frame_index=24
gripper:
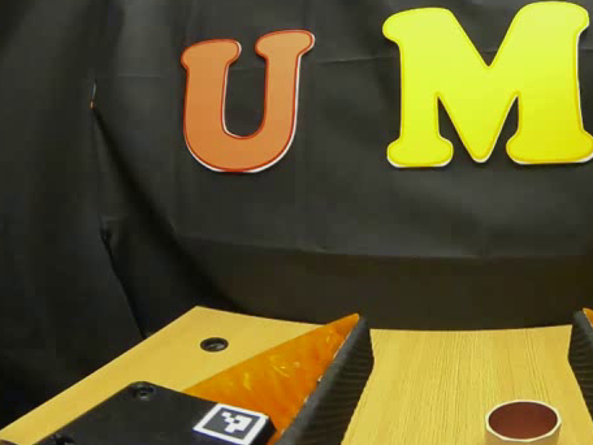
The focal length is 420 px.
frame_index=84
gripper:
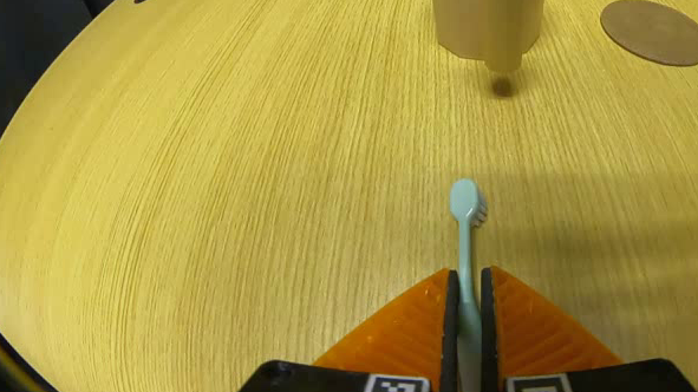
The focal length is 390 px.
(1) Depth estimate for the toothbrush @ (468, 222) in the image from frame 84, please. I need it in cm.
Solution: 15.4
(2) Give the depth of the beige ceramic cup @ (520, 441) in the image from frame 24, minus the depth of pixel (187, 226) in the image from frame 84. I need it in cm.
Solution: 7.8
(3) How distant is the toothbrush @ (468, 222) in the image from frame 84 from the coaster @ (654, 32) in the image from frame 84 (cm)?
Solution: 21.4
